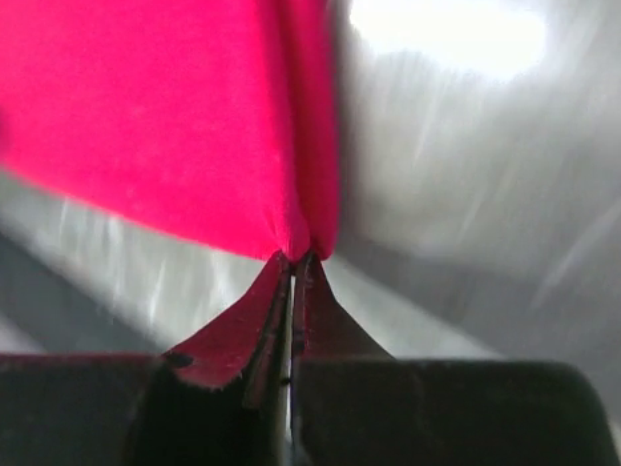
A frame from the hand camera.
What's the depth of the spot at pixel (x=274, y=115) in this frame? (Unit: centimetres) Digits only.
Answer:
13.4
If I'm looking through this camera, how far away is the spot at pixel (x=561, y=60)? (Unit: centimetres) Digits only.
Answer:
9.4
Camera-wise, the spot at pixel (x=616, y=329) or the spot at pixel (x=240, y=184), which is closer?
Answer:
spot at pixel (x=616, y=329)
